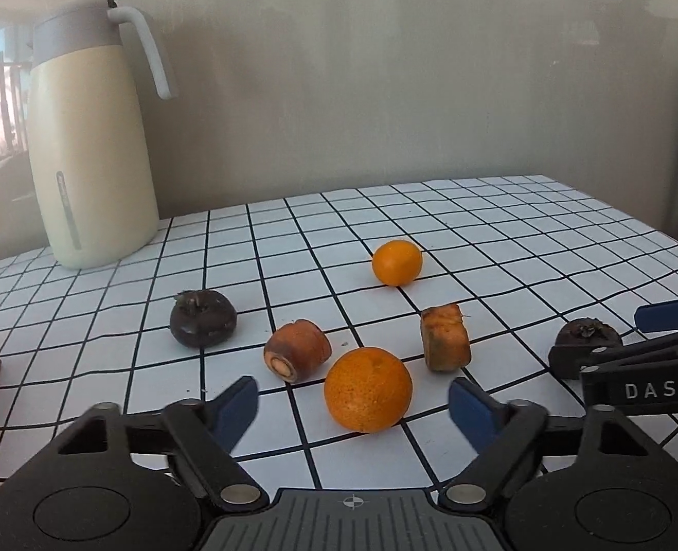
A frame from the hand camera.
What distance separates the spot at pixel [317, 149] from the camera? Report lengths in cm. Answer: The estimated depth of the spot at pixel [317, 149] from the camera is 48.2 cm.
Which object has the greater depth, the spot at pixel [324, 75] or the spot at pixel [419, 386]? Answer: Between the spot at pixel [324, 75] and the spot at pixel [419, 386], the more distant from the lens is the spot at pixel [324, 75].
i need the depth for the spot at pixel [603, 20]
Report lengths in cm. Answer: Looking through the camera, the spot at pixel [603, 20] is about 47.4 cm away.
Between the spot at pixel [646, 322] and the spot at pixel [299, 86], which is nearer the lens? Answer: When the spot at pixel [299, 86] and the spot at pixel [646, 322] are compared by distance to the camera, the closer is the spot at pixel [646, 322].
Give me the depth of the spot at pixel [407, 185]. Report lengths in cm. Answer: The depth of the spot at pixel [407, 185] is 50.3 cm.
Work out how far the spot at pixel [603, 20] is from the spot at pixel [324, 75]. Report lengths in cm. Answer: Straight-line distance, the spot at pixel [603, 20] to the spot at pixel [324, 75]: 56.2 cm.
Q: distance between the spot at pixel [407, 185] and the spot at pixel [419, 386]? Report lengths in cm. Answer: Between the spot at pixel [407, 185] and the spot at pixel [419, 386], the distance is 36.2 cm.
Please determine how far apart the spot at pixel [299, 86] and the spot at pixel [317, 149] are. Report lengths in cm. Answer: The spot at pixel [299, 86] and the spot at pixel [317, 149] sit about 8.8 cm from each other.
